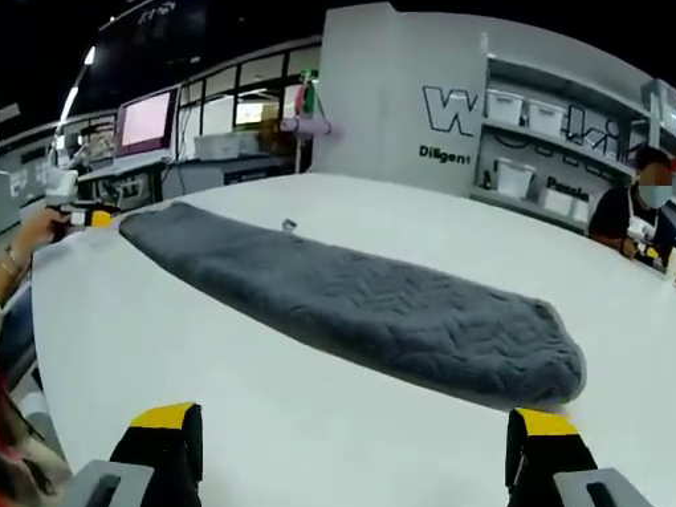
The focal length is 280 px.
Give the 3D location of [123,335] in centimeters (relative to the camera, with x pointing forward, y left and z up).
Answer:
(19.2, 19.6, -6.7)

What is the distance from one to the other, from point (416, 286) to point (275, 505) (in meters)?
0.234

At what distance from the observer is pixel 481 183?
2258 mm

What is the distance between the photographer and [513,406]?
5.83 inches

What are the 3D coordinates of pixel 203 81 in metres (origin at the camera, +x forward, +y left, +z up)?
(4.254, 2.613, 3.416)

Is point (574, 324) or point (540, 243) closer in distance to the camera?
point (574, 324)

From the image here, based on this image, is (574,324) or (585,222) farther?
(585,222)

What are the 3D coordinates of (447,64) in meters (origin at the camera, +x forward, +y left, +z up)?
(2.134, -1.025, 1.887)

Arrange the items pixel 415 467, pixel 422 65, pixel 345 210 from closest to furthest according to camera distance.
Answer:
pixel 415 467, pixel 345 210, pixel 422 65

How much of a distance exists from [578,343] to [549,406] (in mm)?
128

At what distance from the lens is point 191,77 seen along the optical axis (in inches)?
169.09

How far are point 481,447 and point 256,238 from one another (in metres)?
0.356

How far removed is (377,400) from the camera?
162 mm

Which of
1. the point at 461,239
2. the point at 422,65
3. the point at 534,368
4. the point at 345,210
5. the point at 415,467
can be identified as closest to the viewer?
the point at 415,467

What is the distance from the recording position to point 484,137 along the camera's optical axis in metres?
2.208

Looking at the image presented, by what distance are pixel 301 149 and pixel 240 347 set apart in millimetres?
2764

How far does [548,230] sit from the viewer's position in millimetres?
729

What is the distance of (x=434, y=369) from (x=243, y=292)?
0.596 feet

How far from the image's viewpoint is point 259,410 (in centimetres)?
14.8

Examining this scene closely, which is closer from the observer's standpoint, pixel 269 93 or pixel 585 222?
pixel 585 222

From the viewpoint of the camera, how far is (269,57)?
3.485 meters

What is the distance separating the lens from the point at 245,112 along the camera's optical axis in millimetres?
4037

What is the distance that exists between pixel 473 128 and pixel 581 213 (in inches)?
49.03
